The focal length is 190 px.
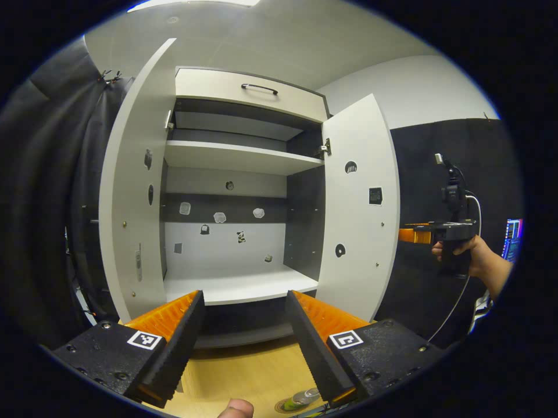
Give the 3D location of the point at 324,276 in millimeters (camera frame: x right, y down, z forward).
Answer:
(141, 222, 504)

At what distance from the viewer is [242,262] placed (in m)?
0.701

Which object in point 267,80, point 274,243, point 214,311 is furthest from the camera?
point 274,243

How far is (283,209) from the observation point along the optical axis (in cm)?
79.3

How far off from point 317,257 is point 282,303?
0.310m

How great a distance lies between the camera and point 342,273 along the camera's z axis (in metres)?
0.446

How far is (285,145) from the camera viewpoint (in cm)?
80.8

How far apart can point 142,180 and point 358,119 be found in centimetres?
51.4

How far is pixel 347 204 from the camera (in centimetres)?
46.5

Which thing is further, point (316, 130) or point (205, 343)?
point (316, 130)

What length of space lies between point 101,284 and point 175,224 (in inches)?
18.80

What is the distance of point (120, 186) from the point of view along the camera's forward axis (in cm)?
12.5

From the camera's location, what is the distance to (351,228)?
0.443m

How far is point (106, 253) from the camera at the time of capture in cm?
10.4

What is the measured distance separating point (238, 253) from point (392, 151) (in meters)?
0.639

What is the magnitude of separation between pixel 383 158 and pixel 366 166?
0.178ft

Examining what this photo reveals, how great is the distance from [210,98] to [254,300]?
0.622 m

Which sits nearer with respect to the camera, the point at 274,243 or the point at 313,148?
the point at 313,148

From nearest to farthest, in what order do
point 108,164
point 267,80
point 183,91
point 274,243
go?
point 108,164 < point 183,91 < point 267,80 < point 274,243

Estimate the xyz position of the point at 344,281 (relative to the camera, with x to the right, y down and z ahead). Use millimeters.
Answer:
(180, 210, 433)

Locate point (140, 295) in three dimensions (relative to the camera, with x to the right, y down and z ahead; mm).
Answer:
(-168, 126, 162)

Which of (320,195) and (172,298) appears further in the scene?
(320,195)

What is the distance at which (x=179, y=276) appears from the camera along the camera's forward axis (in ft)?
1.680
